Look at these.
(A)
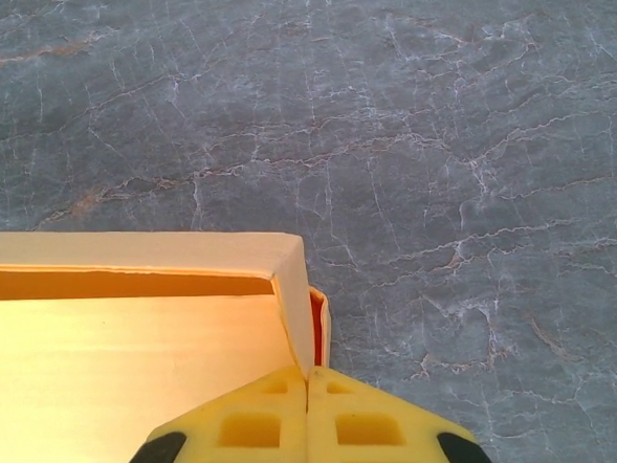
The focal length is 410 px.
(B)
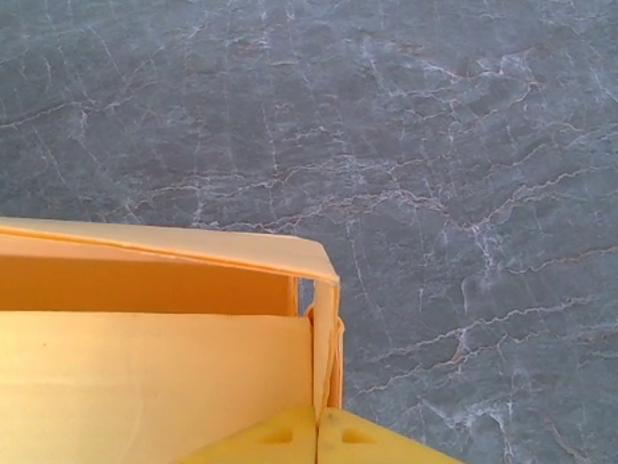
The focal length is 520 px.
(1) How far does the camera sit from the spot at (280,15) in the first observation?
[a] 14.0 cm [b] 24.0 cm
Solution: b
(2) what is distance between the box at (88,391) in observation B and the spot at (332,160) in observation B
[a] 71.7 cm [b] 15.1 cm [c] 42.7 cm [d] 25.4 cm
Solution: b
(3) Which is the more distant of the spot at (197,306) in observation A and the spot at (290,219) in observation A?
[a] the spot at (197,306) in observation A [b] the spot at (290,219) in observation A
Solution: b
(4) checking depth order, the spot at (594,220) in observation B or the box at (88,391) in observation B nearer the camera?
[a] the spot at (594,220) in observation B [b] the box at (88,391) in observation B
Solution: b
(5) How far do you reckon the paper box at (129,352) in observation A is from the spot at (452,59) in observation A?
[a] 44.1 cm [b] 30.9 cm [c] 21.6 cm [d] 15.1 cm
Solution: c
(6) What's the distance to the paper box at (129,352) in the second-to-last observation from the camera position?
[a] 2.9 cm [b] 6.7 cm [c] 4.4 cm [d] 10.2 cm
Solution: d
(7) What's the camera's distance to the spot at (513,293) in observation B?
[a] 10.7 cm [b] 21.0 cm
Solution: b
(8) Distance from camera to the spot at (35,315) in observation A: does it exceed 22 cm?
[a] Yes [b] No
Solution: b
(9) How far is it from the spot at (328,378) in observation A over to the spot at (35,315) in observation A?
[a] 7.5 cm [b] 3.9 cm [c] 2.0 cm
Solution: a
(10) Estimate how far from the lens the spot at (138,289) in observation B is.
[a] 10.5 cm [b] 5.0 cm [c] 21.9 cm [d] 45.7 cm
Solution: a
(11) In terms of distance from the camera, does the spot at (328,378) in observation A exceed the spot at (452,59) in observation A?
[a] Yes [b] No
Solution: b
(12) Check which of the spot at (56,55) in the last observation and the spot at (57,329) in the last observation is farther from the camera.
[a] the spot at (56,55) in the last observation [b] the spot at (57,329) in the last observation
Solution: a
